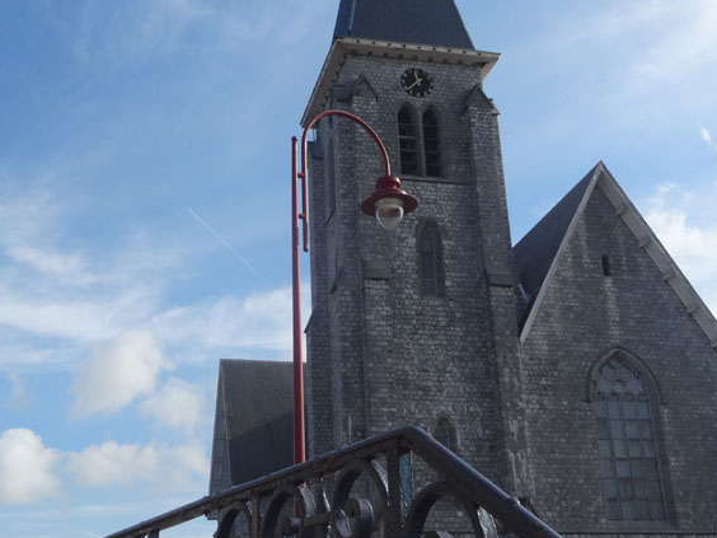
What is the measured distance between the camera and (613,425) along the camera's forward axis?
1029 inches

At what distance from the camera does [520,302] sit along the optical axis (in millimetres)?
27883

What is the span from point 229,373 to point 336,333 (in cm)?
1457

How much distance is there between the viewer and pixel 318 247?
96.2ft

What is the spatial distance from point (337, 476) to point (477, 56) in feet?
94.6

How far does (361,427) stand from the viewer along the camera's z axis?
24.3 metres

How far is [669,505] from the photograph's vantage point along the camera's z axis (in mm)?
25490

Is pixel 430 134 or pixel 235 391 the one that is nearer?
pixel 430 134

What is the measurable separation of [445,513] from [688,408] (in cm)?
891

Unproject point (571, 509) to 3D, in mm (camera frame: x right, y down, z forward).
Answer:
(5589, 6340, 24507)

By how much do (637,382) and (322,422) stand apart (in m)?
9.12

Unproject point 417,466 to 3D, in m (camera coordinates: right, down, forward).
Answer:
(1.46, 4.92, 22.96)

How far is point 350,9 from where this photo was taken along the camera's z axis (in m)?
31.1

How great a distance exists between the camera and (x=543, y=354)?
85.8ft

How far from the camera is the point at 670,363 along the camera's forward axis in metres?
27.2

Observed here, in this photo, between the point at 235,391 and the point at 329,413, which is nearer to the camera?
the point at 329,413

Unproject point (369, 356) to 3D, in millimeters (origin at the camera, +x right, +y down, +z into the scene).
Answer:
(279, 2362, 24680)

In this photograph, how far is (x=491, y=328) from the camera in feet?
85.3

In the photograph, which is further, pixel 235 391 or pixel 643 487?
pixel 235 391

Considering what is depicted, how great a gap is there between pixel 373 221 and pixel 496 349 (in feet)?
16.2

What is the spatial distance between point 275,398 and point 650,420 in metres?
16.5
